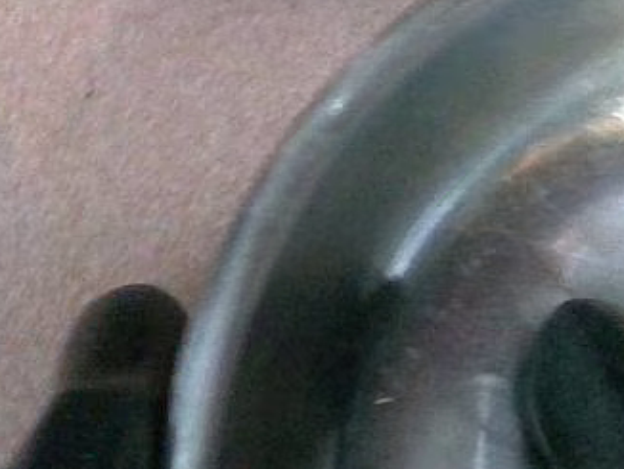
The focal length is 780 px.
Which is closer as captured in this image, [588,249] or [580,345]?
[580,345]

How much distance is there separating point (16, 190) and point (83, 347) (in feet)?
0.14

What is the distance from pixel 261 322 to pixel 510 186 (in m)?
0.05

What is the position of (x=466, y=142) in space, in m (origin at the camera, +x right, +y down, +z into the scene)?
(0.022, -0.013, 0.109)

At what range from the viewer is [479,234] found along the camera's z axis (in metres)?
0.11

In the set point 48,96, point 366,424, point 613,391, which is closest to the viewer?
point 613,391

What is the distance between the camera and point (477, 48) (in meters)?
0.10

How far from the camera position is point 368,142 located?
0.09 m

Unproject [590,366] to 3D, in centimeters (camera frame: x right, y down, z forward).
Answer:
(3.1, 1.5, 8.5)

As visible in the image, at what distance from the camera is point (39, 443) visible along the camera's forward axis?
0.07 meters

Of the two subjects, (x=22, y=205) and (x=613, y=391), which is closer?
(x=613, y=391)

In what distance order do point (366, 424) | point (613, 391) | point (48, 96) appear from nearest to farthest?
point (613, 391)
point (366, 424)
point (48, 96)

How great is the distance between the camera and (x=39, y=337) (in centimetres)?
10.7

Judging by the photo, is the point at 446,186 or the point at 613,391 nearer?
the point at 613,391

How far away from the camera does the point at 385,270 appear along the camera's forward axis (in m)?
0.10

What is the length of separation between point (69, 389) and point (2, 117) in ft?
0.22

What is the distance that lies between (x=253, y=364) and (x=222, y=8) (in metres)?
0.09

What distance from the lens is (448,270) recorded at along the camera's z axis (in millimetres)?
110

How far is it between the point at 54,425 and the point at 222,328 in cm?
1.9

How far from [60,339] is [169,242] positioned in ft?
0.07

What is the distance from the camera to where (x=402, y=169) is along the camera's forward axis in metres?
0.10

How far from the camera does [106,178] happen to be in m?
0.12

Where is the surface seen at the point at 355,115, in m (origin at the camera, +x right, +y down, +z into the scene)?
(0.005, -0.014, 0.090)
